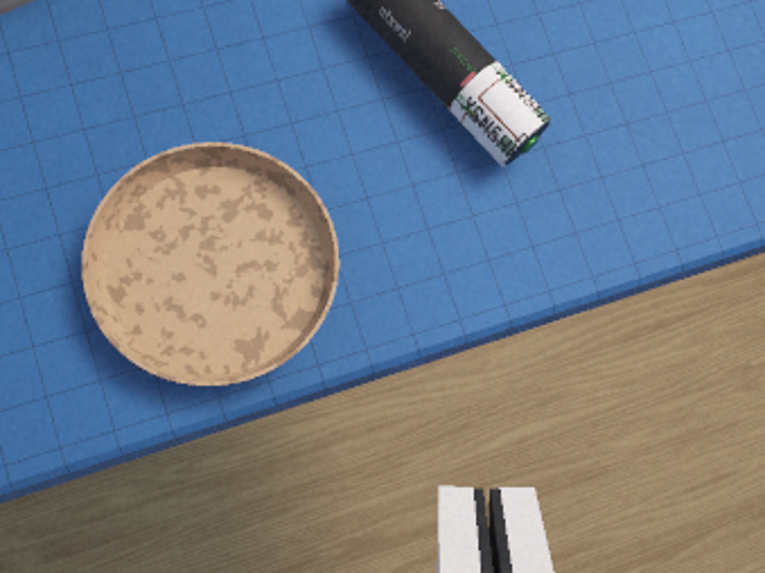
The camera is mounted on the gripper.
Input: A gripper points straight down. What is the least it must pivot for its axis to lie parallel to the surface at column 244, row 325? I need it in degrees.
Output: approximately 90°
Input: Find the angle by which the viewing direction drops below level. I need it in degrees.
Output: approximately 77°
